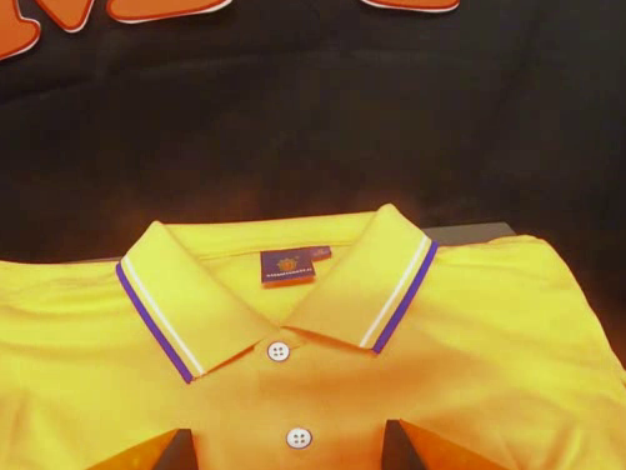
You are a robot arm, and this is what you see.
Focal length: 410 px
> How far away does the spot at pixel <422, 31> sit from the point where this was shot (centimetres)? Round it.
Approximately 52cm.
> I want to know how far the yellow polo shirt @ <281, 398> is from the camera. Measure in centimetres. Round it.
Somewhere near 16cm.
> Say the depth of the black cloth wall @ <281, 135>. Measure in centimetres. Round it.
It's about 59cm away.
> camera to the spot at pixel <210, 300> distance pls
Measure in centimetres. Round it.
Around 20cm.
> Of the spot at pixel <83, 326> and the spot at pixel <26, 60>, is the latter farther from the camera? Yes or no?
Yes.
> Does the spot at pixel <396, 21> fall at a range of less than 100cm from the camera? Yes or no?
Yes.
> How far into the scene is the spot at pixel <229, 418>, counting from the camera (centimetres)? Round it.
The spot at pixel <229, 418> sits about 16cm away.
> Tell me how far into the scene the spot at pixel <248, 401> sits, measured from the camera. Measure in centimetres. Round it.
About 16cm.
